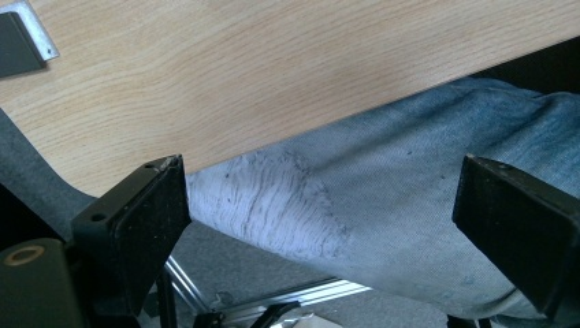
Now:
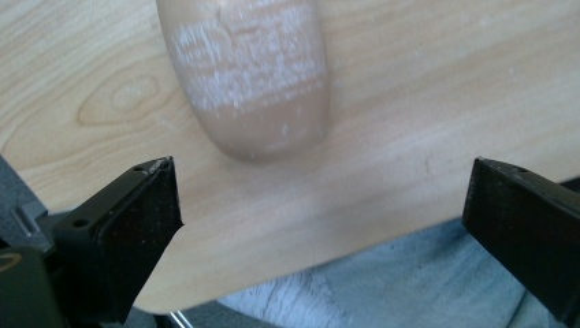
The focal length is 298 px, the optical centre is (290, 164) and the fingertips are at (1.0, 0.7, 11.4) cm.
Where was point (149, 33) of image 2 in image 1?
out of view
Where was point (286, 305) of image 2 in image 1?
[273, 217]
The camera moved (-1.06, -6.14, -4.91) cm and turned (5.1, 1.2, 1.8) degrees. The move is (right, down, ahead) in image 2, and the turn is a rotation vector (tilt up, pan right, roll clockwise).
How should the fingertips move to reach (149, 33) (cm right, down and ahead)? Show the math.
Same point in image 1: out of view, so can't triangulate
Depth ≈ 12.4 cm
Right of the camera = (x − centre x) × depth ÷ focal length = (149 − 290) × 12.4 ÷ 298 = -5.9 cm
Down from the camera = (y − centre y) × depth ÷ focal length = (33 − 164) × 12.4 ÷ 298 = -5.5 cm
From the fingertips = (right, down, depth) − fingertips = (-5.9, -5.5, 12.4) − (1.0, 0.7, 11.4) = (-6.9, -6.2, 1.0) cm
Between the fingers? no
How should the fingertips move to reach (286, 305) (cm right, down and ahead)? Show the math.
Same point in image 1: (273, 217)
Lens distortion: small
Corrected for the turn = (273, 217) rotated by (-5.1, -1.2, -1.8) degrees = (268, 246)
Disparity in y = 246 − 305 = -59 px
Pixels from centre = 246 − 164 = 82 px
Depth = (focal length × move down − pixels from centre × move ahead) ÷ disparity = (298 × (-6.14) − 82 × (-4.91)) ÷ (-59) = (-1829.72 − (-402.62)) ÷ (-59) = -1427.1 ÷ (-59) = 24.2 cm
Right of the camera ≈ -0.3 cm
Down from the camera ≈ 11.6 cm
From the fingertips = (right, down, depth) − fingertips = (-0.3, 11.6, 24.2) − (1.0, 0.7, 11.4) = (-1.3, 10.9, 12.8) cm
Between the fingers? no
